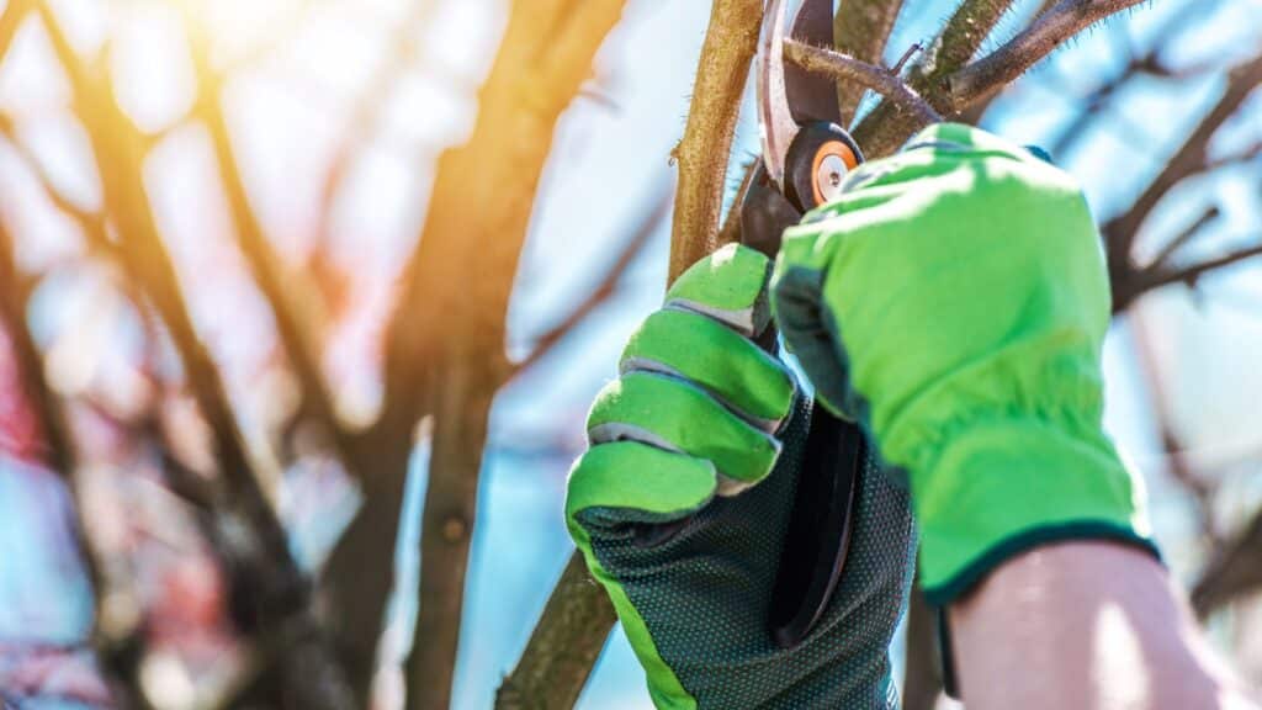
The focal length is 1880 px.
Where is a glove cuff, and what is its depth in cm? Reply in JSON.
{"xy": [1019, 499], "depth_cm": 66.5}
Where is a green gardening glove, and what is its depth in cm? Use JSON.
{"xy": [965, 348], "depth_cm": 69.7}
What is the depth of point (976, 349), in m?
0.696
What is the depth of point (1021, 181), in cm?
73.3
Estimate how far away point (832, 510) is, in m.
0.943
